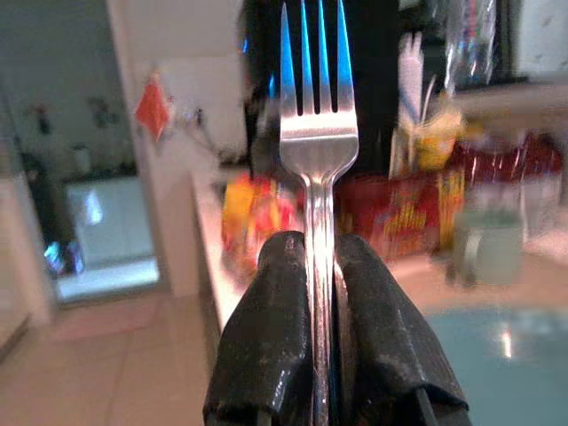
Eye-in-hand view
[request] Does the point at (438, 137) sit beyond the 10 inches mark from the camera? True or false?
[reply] True.
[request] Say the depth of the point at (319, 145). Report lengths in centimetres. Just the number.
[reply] 11.4
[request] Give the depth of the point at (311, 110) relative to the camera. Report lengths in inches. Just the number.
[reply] 4.7
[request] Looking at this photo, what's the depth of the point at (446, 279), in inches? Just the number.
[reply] 17.8
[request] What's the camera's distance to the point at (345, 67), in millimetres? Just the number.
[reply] 126
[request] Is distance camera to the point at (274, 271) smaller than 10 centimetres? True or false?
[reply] True.
